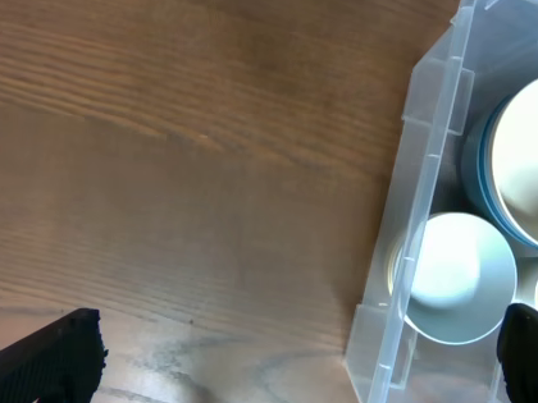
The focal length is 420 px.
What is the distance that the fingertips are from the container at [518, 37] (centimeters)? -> 40.1 centimeters
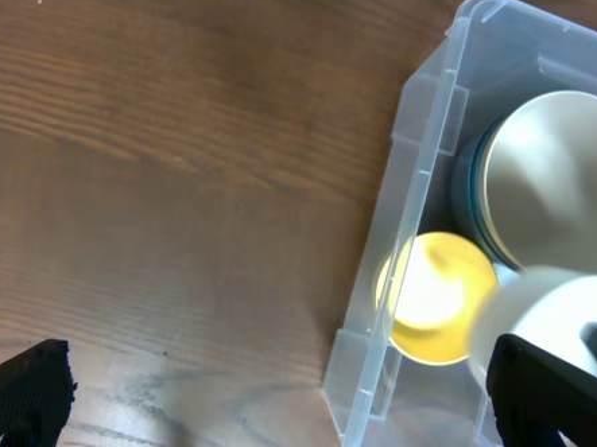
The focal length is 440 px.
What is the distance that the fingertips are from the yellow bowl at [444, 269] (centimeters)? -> 37.0 centimeters
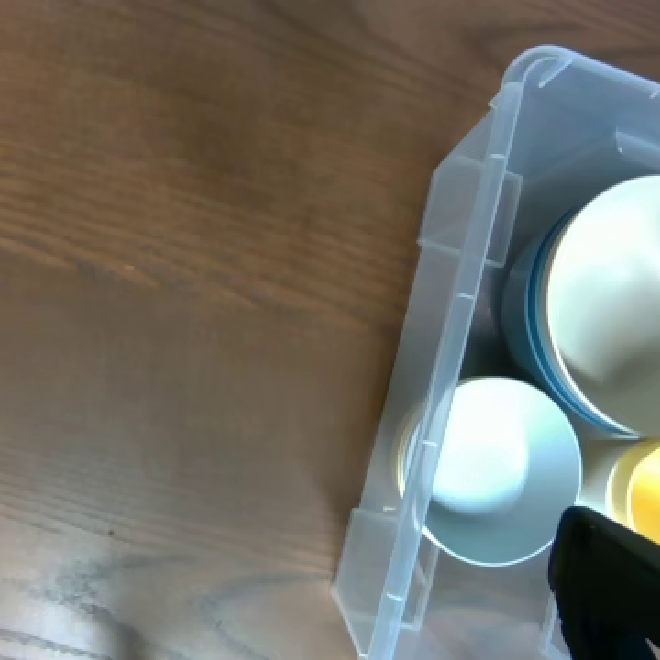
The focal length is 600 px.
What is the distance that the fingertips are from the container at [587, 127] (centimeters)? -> 40.3 centimeters
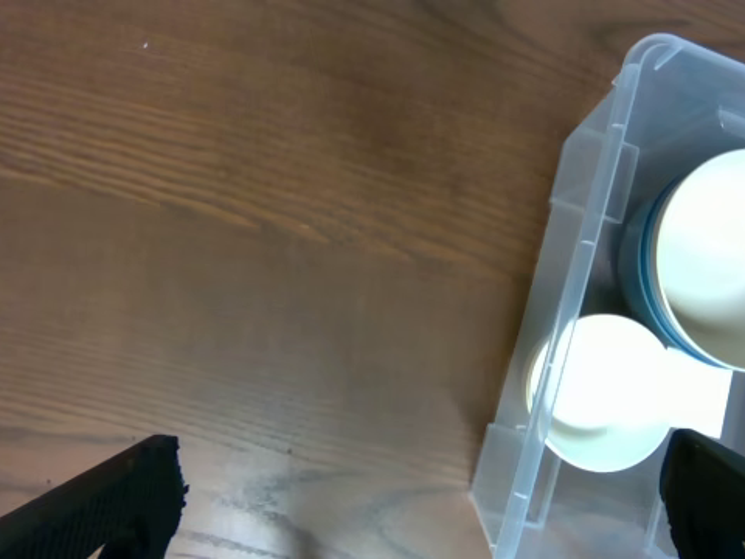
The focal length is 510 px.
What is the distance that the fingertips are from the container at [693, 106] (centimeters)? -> 40.2 centimeters
